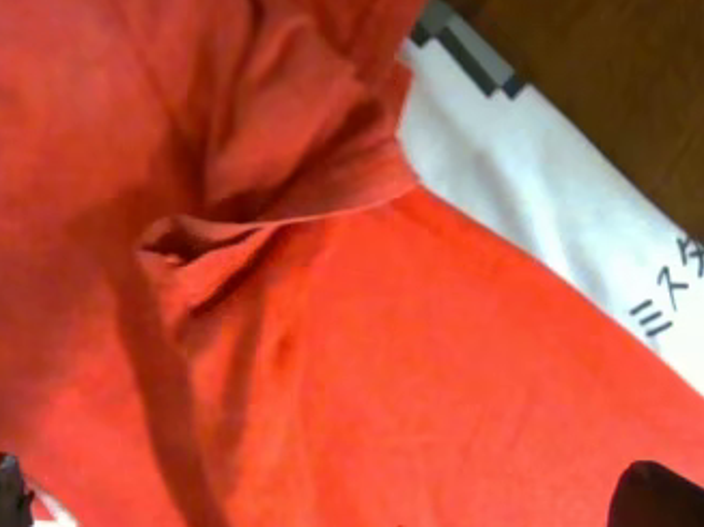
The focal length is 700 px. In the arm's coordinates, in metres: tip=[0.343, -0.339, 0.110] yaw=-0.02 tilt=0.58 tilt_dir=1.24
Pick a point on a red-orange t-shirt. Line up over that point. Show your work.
Red-orange t-shirt: at (39, 226)
Going straight down, the gripper lands at: (250, 413)
Error right in the picture ≈ -0.056 m
Error up in the picture ≈ 0.049 m
Picture right, in the arm's axes = (cos(yaw), sin(yaw)) = (cos(-0.02), sin(-0.02)) = (1.000, -0.020)
Picture up, in the arm's axes = (-sin(yaw), cos(yaw)) = (0.020, 1.000)
Move = error right · picture right + error up · picture up = -0.056 · (1.000, -0.020) + 0.049 · (0.020, 1.000) = (-0.055, 0.050) m
New position = tip + move = (0.343, -0.339) + (-0.055, 0.050) = (0.288, -0.289) m
Length of the move = √((-0.055)² + 0.050²) = 0.074 m
Already lined up (within 0.02 m)? 0.074 ≥ 0.02, so no
